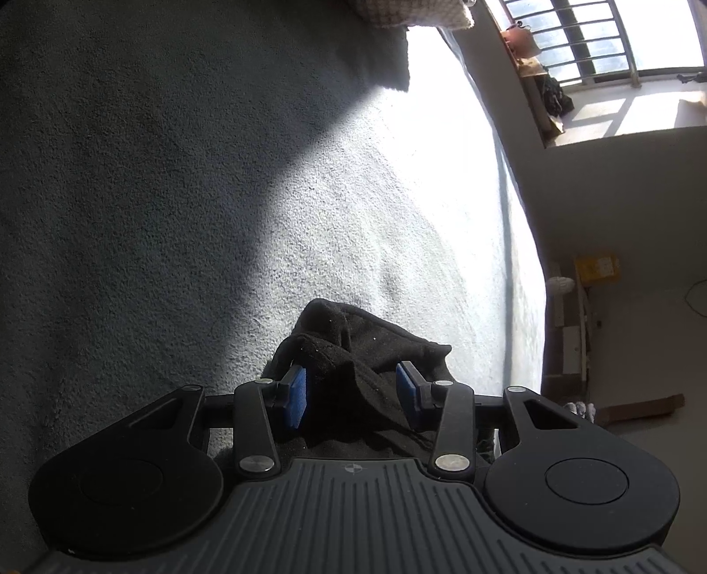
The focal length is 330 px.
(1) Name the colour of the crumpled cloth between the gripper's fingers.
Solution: Black or very dark grey.
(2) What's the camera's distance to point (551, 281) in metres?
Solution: 1.239
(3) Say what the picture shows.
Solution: A black gripper is positioned over a crumpled dark cloth on a pale, partly shadowed fabric-covered surface, with a sunlit barred window in the background.
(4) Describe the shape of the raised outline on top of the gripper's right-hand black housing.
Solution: It is a round, circular outline.
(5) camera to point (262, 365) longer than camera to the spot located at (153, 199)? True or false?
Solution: True
